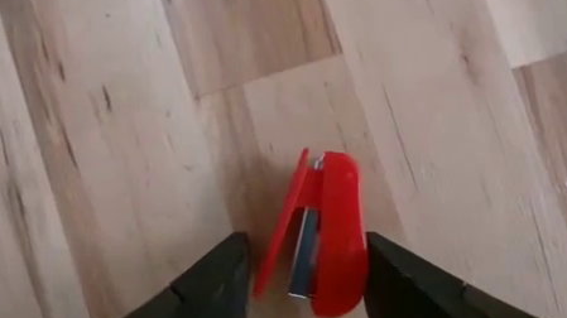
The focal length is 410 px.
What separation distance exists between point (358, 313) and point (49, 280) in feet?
0.274

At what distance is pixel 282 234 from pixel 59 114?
0.069m

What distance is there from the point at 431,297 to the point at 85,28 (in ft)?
0.358

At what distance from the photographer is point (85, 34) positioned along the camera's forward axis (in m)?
0.112

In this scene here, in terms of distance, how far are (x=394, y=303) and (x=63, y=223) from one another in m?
0.087

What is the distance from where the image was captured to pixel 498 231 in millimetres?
113

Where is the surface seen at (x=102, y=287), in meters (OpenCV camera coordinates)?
(-0.048, 0.034, 0.106)

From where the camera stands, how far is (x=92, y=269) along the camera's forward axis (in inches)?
4.19

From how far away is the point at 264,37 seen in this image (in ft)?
0.376

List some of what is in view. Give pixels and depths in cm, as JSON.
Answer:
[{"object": "small red stapler", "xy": [320, 235], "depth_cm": 9.1}]

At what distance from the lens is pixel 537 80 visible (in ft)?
0.385

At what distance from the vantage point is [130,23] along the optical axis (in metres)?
0.113

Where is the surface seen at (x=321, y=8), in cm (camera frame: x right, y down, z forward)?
(1.1, -4.2, 11.6)

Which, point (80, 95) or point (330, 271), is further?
point (80, 95)

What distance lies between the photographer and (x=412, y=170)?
113 millimetres

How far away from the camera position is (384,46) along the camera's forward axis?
11.6cm

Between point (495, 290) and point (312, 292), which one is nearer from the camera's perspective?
point (312, 292)

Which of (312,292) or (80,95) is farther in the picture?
(80,95)
